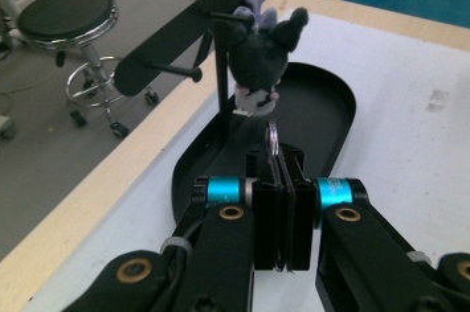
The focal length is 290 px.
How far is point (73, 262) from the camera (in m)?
0.288
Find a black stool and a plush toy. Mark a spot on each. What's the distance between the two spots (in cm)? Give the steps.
Black stool: pixel (65, 20), depth ≈ 90.8 cm
Plush toy: pixel (261, 42), depth ≈ 27.9 cm
Offset in the image plane ≈ 66.6 cm
Depth offset = 90.8 - 27.9 = 62.9 cm
Distance = √(offset in the image plane² + depth offset²) = √(66.6² + 62.9²) = 91.6 cm
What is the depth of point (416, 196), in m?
0.320
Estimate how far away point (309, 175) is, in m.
0.341
